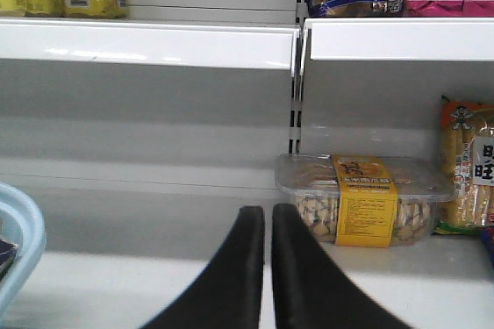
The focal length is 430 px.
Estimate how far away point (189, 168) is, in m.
0.751
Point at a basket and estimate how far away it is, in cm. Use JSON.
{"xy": [13, 215], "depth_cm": 34.0}
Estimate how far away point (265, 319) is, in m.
0.457
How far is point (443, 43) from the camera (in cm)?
31.5
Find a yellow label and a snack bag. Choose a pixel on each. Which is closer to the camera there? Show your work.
Yellow label: at (368, 190), depth ≈ 55.9 cm
Snack bag: at (481, 134), depth ≈ 63.3 cm
Compare the depths: 55.9 < 63.3
Closer to the camera: yellow label
